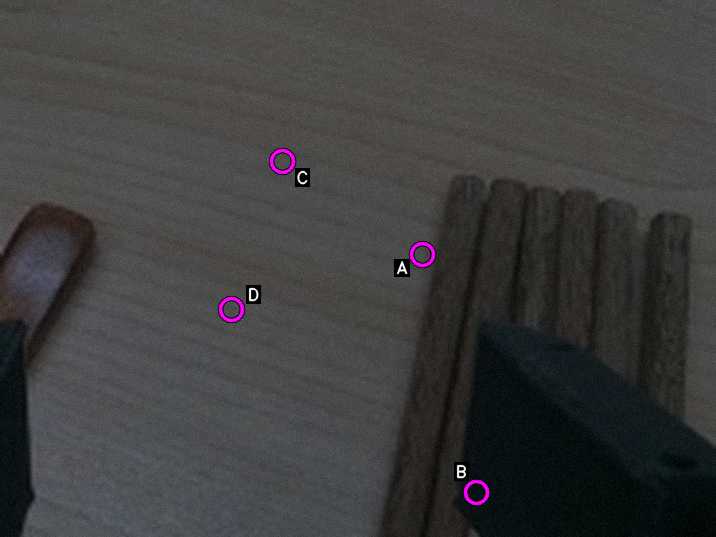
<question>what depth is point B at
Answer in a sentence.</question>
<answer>The image puts point B at a depth of 97 millimetres.</answer>
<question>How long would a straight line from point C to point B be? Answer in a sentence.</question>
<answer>The straight-line distance between point C and point B is 108 millimetres.</answer>
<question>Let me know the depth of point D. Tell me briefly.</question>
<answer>The camera is separated from point D by 166 millimetres.</answer>
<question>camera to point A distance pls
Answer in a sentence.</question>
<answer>Seen from the camera, point A lies at a depth of 179 millimetres.</answer>
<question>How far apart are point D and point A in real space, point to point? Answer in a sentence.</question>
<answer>Point A lies at a distance from point D of about 41 millimetres.</answer>
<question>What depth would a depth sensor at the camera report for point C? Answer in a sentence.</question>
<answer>The range from the camera to point C is 188 millimetres.</answer>
